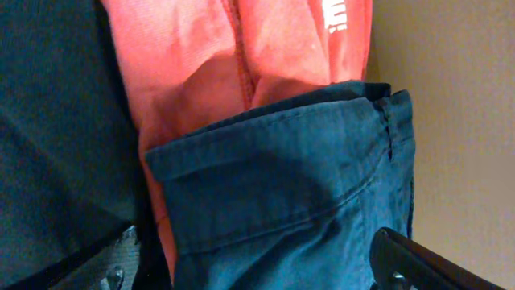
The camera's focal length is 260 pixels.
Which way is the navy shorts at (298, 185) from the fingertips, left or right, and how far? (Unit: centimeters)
Right: 1.6cm
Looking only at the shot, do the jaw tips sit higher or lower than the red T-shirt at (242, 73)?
Lower
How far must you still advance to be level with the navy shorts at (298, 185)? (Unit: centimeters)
1.0cm
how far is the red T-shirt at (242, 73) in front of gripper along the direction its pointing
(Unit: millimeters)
40mm
